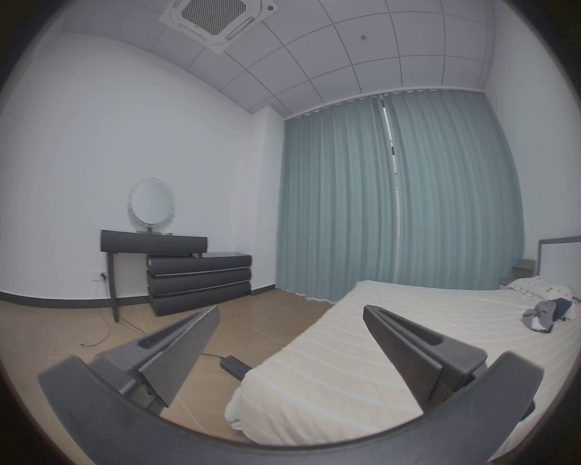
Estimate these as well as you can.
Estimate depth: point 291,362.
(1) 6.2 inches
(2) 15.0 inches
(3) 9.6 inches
2
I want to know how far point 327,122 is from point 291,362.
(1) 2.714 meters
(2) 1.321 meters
1
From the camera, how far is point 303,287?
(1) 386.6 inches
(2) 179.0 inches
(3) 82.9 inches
3
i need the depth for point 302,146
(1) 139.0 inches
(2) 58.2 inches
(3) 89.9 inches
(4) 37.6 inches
3
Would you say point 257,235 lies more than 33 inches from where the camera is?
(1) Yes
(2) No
1
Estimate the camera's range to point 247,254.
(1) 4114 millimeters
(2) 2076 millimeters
2
